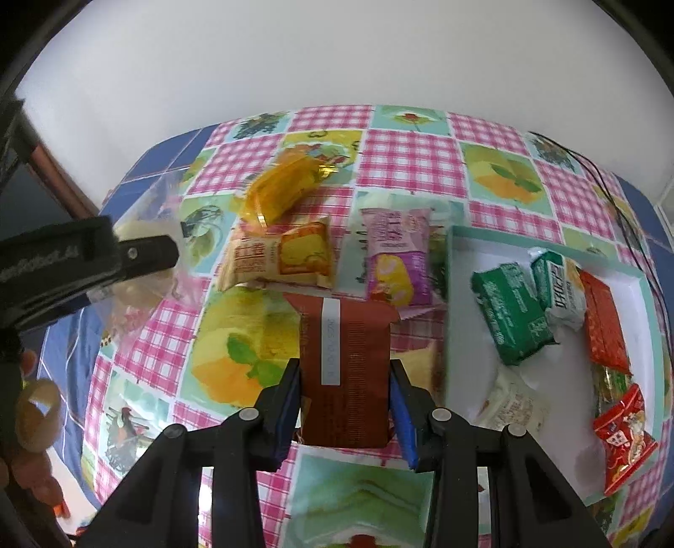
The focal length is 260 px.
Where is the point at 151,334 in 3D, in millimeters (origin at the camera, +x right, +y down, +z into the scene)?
(-202, 40, 219)

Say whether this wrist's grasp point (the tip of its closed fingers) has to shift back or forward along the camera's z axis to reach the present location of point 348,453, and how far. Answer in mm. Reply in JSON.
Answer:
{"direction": "forward", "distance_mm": 31}

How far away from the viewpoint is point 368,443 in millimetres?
100

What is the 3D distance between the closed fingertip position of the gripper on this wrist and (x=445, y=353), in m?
0.073

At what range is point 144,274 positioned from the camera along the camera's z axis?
0.099 meters

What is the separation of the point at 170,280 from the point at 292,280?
101mm

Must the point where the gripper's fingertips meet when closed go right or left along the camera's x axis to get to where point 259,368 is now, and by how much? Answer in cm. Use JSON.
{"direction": "left", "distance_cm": 6.6}

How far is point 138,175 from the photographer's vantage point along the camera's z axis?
391 millimetres

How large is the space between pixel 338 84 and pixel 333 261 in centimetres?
33.7

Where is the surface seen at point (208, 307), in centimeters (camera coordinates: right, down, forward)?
(-12.7, 1.0, 22.4)

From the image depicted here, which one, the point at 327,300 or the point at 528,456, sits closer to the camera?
the point at 528,456

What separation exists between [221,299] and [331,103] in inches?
14.49

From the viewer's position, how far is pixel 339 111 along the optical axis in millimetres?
338

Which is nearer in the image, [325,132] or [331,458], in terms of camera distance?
[331,458]

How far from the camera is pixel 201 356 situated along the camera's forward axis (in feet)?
0.667

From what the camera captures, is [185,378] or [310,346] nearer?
[310,346]

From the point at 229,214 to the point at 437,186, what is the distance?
0.781ft

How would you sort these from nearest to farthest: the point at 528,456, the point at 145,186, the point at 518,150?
the point at 528,456 → the point at 518,150 → the point at 145,186

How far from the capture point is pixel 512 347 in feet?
0.502

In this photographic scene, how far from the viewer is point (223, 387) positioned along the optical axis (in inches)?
7.49

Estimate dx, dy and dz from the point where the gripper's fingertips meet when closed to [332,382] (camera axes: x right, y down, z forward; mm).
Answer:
(-5, -1, -24)

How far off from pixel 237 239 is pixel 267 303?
0.062 m

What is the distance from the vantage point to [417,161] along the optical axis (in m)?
0.269

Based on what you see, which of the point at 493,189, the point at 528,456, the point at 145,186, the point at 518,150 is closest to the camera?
the point at 528,456

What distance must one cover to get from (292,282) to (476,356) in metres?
0.157

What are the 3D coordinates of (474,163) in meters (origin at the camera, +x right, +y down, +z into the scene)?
(0.164, -0.166, 0.261)

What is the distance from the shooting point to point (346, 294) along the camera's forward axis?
214 millimetres
